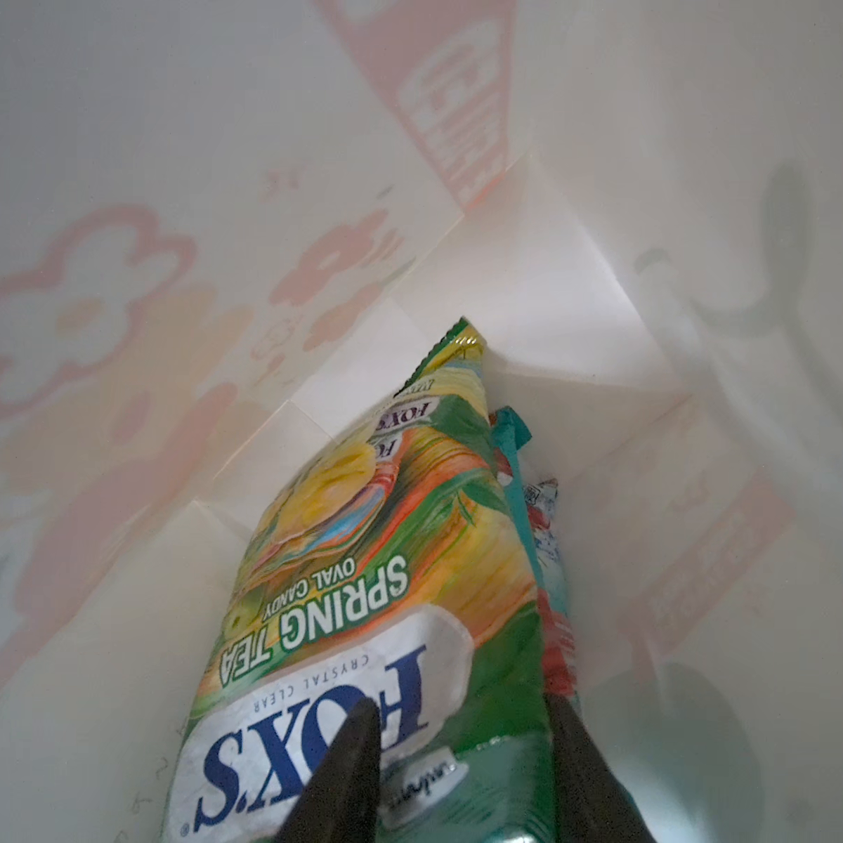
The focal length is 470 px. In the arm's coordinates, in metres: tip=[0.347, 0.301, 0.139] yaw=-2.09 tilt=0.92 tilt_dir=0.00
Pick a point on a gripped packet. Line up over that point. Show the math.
Gripped packet: at (386, 592)
Going straight down, the gripper lands at: (451, 725)
Gap right in the image ~ -0.026 m
Gap up in the image ~ 0.025 m
Image right, in the arm's axes = (cos(yaw), sin(yaw)) = (cos(-2.09), sin(-2.09)) = (-0.496, -0.868)
Image up, in the arm's axes = (-sin(yaw), cos(yaw)) = (0.868, -0.496)
Move = gap right * image right + gap up * image up = -0.026 * (-0.496, -0.868) + 0.025 * (0.868, -0.496) = (0.035, 0.010) m
New position = tip + move = (0.347, 0.301) + (0.035, 0.010) = (0.382, 0.311) m
Distance to move = sqrt(0.035**2 + 0.010**2) = 0.036 m
Lined up before the move (within 0.02 m)? 0.036 >= 0.02, so no
